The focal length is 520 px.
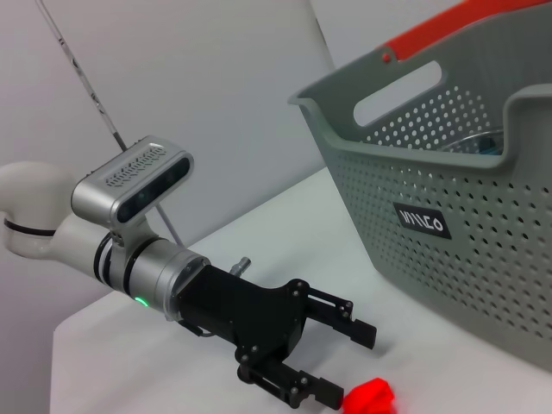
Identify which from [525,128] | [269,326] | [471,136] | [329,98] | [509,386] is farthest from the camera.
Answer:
[471,136]

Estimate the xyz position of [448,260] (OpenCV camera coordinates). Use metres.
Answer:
(0.113, 0.035, 0.358)

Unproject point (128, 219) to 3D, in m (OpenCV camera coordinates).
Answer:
(-0.114, 0.007, 0.389)

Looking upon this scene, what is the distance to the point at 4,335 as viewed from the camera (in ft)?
2.73

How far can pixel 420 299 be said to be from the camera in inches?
17.38

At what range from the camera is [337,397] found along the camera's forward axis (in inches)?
14.18

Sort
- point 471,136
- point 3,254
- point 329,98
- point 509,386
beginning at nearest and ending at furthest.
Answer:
point 509,386 → point 329,98 → point 471,136 → point 3,254

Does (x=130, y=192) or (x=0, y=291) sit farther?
(x=0, y=291)

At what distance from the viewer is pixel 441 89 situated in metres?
0.54

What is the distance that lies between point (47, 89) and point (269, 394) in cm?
57.0

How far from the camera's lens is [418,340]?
417mm

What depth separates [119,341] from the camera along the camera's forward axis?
2.183 feet

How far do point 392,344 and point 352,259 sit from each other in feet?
0.54

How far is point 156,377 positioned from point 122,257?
0.17 metres

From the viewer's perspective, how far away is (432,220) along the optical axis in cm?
34.6

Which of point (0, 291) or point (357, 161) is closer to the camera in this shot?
point (357, 161)

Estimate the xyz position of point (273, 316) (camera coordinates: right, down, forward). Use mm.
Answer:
(-6, 81, 395)

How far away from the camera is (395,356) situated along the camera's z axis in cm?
41.2

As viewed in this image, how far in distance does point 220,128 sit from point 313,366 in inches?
20.18

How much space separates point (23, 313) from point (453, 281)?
0.71 m

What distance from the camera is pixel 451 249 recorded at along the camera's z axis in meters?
0.35

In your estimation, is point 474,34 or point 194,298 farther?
point 474,34

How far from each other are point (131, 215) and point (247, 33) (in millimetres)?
539
